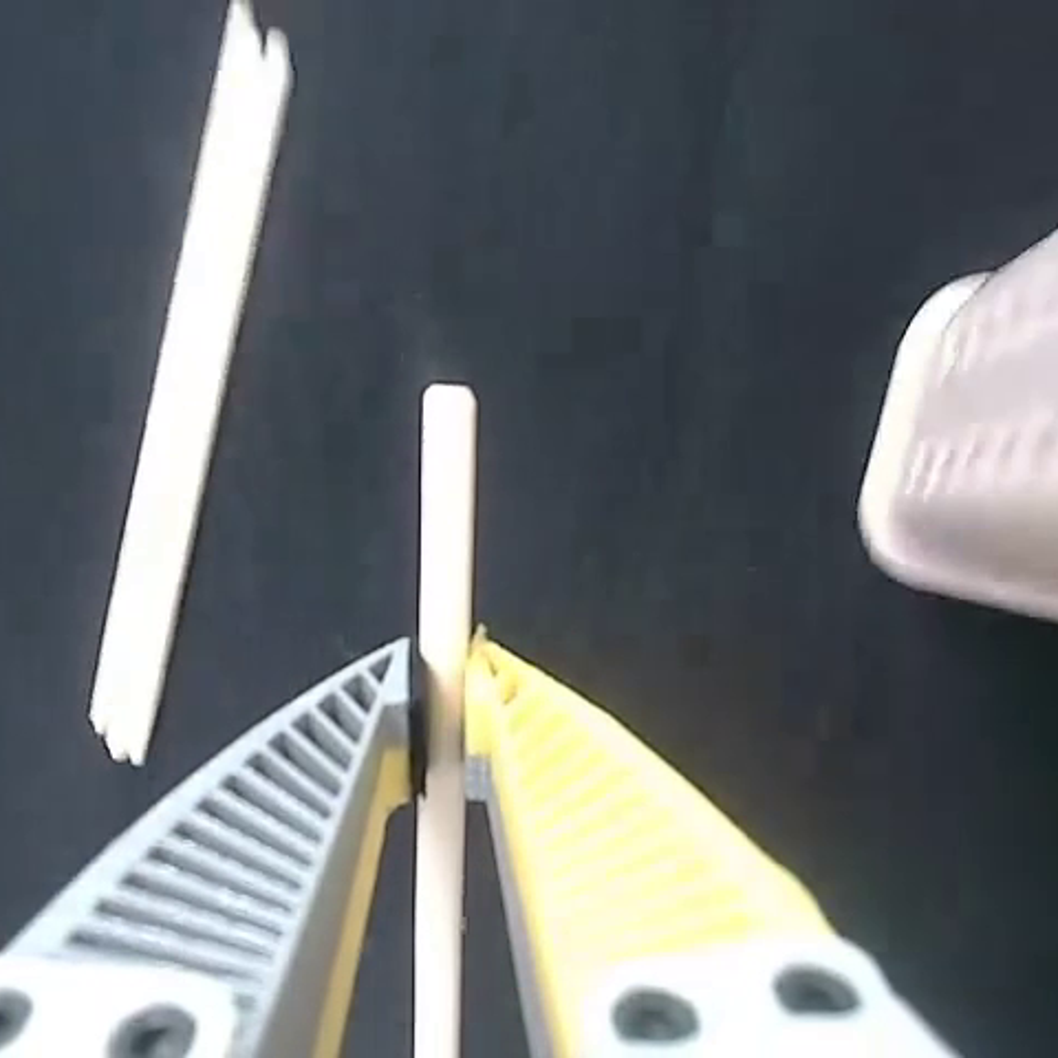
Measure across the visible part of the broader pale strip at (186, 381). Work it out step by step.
Physical size ~ 1.9 cm
Edges: (156, 376), (223, 389)
Size in pixels = sqrt((223 - 156)**2 + (389 - 376)**2) = 68 px
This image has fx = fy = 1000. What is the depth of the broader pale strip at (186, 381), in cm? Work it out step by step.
Depth = focal length * physical size / size in pixels = 1000 * 1.9 / 68 = 27.9 cm
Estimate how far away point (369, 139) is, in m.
0.266
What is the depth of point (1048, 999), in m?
0.247
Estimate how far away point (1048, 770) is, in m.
0.247
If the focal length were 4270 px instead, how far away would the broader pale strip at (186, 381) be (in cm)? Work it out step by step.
Depth = focal length * physical size / size in pixels = 4270 * 1.9 / 68 = 119.3 cm
